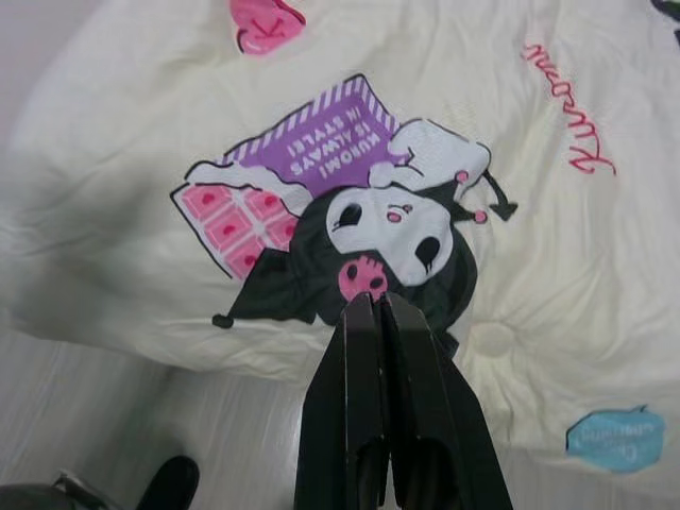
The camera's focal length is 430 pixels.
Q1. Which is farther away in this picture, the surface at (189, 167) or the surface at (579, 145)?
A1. I think the surface at (579, 145).

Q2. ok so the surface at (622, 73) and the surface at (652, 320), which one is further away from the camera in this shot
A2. The surface at (622, 73) lies farther out.

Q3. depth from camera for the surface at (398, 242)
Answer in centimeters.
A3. About 32.8 centimetres from the camera.

